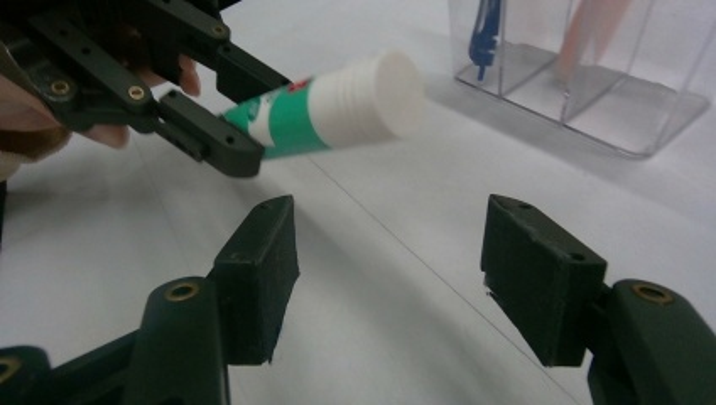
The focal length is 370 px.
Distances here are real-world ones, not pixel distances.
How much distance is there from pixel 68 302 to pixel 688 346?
0.853ft

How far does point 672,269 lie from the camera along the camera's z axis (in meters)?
0.137

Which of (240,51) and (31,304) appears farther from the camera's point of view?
(31,304)

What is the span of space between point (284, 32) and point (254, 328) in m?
0.366

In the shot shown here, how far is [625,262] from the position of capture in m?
0.143

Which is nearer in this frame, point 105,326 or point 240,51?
point 240,51

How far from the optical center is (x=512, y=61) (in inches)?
7.93

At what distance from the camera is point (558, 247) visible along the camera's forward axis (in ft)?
0.234

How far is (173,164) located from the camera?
267 mm

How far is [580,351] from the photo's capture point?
0.071 m

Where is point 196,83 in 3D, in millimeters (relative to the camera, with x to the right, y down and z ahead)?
(-84, -62, 191)

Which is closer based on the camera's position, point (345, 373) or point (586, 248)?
point (586, 248)

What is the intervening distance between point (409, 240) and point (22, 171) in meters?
0.342

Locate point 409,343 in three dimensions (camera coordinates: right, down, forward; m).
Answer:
(0.020, 0.056, 0.144)

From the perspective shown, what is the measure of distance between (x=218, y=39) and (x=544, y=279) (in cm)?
14.9

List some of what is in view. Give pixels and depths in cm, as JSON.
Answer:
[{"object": "cap", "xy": [384, 93], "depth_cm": 9.9}]

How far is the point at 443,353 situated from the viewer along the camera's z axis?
0.454ft

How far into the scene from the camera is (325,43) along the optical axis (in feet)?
1.107
